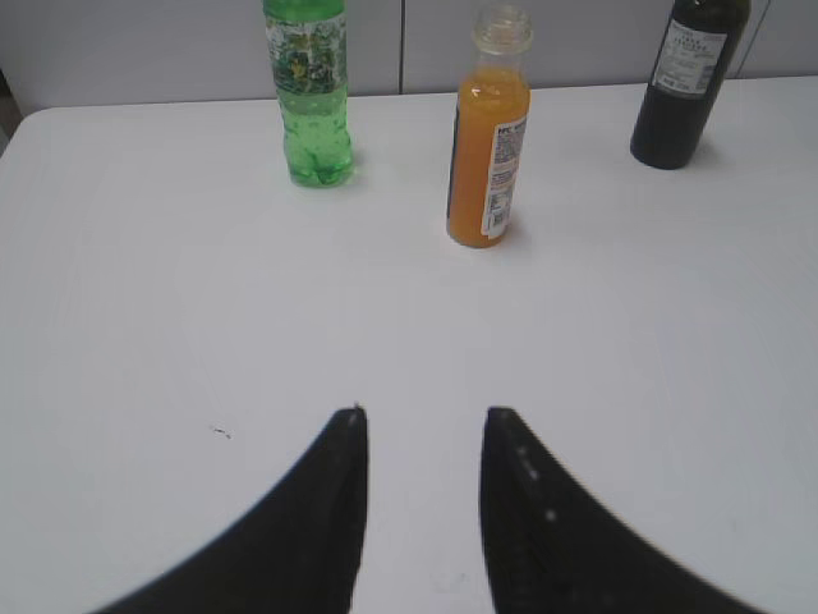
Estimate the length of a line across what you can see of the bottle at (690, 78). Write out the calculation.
Real size ≈ 5.9 cm
Opposite edges: (654, 64), (718, 90)
Size in pixels = √((718 - 654)² + (90 - 64)²) = 69 px
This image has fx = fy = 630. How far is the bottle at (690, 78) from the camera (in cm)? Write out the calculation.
Depth = focal length · real size / size in pixels = 630 · 5.9 / 69 = 53.9 cm
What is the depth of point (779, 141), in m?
0.67
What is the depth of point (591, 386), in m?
0.43
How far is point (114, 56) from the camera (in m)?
0.62
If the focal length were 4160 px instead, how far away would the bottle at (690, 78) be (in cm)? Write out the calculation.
Depth = focal length · real size / size in pixels = 4160 · 5.9 / 69 = 355.7 cm
